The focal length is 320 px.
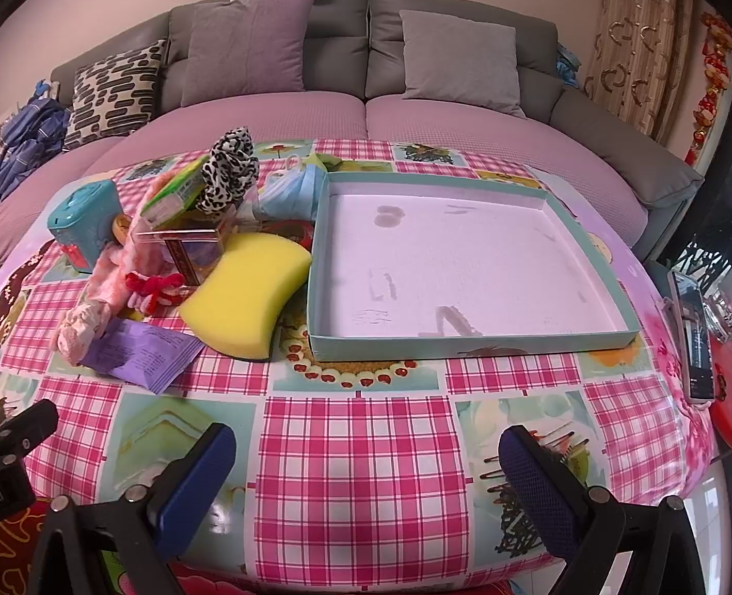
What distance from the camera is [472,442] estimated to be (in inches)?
7.02

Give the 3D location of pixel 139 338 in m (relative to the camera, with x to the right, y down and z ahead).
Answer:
(-0.178, 0.027, 0.202)

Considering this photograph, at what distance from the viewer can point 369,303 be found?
25.3 centimetres

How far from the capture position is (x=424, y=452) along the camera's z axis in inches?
6.82

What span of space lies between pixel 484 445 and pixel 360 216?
25.4cm

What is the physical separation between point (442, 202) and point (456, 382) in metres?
0.23

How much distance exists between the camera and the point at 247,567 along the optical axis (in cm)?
11.9

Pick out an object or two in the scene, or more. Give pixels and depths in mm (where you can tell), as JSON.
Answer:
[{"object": "grey sofa", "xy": [338, 47]}, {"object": "shallow teal box lid", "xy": [467, 339], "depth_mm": 204}, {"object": "phone", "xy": [695, 331]}, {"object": "leopard scrunchie", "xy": [230, 171], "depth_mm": 218}, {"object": "yellow sponge", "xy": [248, 300], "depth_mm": 212}, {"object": "cream floral scrunchie", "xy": [83, 326]}]

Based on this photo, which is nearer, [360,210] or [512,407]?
[512,407]

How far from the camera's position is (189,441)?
0.543ft

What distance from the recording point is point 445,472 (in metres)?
0.16

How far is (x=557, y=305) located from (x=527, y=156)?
493 millimetres

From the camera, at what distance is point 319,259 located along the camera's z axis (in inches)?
10.37

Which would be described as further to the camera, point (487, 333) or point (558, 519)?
point (487, 333)

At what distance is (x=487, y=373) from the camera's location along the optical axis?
0.713 ft

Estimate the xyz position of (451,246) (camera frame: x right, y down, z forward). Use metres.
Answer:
(0.085, -0.052, 0.308)

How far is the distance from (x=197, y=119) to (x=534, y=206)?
82.7cm
